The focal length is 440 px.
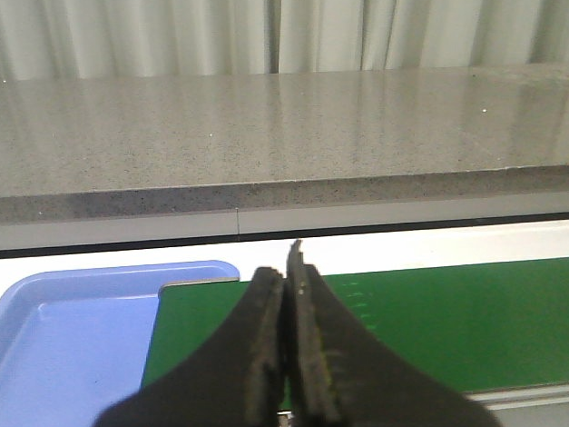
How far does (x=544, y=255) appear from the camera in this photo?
58.0cm

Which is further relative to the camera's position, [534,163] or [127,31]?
[127,31]

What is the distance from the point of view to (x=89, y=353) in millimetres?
464

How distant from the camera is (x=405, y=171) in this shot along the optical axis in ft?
1.982

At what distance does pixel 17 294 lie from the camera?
1.649 feet

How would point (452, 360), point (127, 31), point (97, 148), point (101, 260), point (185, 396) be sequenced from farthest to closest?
point (127, 31) > point (97, 148) > point (101, 260) > point (452, 360) > point (185, 396)

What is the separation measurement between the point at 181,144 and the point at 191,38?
0.514m

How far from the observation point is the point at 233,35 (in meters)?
1.114

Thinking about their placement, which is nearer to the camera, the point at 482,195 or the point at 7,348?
the point at 7,348

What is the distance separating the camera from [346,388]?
66 millimetres

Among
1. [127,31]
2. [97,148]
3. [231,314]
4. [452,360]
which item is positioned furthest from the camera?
[127,31]

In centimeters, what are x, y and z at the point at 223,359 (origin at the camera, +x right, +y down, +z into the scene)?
(-1.0, 2.4, 7.4)

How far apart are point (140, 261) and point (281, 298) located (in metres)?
0.526

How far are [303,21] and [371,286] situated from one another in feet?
2.848

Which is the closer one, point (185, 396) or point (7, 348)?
point (185, 396)

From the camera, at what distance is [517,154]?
0.631m

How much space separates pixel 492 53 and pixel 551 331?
106.4cm

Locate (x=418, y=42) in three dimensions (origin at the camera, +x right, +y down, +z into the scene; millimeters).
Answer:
(362, -461, 1185)

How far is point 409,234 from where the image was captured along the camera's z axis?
2.087 ft

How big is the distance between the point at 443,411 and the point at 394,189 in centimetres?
56.6

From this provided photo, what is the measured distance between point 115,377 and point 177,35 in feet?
2.975

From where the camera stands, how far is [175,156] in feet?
2.192

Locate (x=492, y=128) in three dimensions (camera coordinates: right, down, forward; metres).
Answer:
(0.338, -0.138, 0.723)
